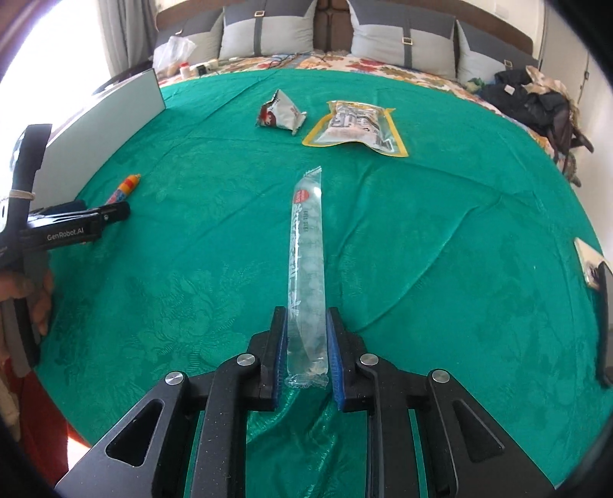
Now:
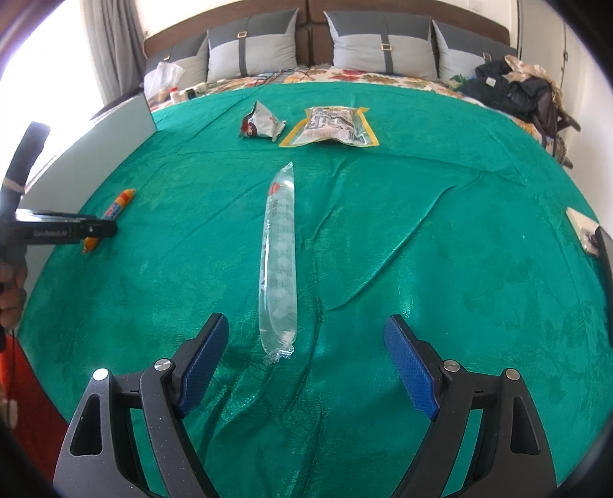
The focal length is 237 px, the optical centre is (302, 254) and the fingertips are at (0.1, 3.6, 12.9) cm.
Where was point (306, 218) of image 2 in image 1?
[330, 230]
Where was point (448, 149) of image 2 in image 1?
[471, 164]
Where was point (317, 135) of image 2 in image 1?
[342, 136]
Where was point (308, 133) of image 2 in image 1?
[333, 131]
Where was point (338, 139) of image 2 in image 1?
[366, 143]
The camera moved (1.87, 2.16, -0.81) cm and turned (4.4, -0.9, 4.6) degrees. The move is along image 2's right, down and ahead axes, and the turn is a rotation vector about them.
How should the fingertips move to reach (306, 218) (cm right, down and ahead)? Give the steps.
Same point in image 1: (330, 230)
Lens distortion: small
Without the rotation = (330, 230) rotated by (-4.4, 0.9, -4.6) degrees = (332, 246)
Parallax in y = 246 - 218 = 28 px
Pixels from centre = 246 - 254 = -8 px
Depth = (focal length × move down - pixels from centre × move ahead) / parallax = (237 × 2.16 - (-8) × (-0.81)) / 28 = (511.92 - 6.48) / 28 = 505.44 / 28 = 18.1 cm
Right of the camera = (x - centre x) × depth / focal length = (306 - 302) × 18.1 / 237 = 0.3 cm
Down from the camera = (y - centre y) × depth / focal length = (218 - 254) × 18.1 / 237 = -2.7 cm
From the fingertips = (right, down, depth) - fingertips = (0.3, -2.7, 18.1) - (0.1, 3.6, 12.9) = (0.2, -6.3, 5.2) cm
Would closing now pinch that exact spot? no
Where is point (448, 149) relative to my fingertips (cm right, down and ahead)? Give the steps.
Same point in image 1: (471, 164)
Lens distortion: too large to triangulate
Depth by eye ≈ 23.0 cm
Right of the camera ≈ 18.0 cm
Down from the camera ≈ -13.0 cm
From the fingertips = (right, down, depth) - fingertips = (18.0, -13.0, 23.0) - (0.1, 3.6, 12.9) = (17.9, -16.6, 10.1) cm
Would closing now pinch that exact spot? no
